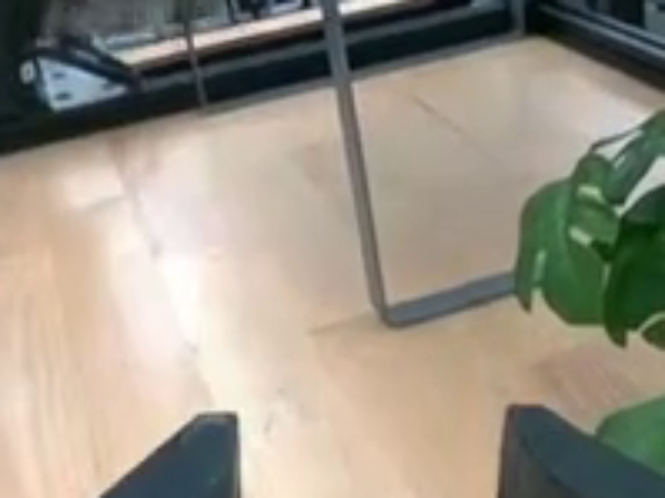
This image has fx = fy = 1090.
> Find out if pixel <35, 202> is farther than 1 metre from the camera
No.
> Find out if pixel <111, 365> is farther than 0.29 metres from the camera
Yes.
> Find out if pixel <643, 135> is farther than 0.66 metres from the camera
No.
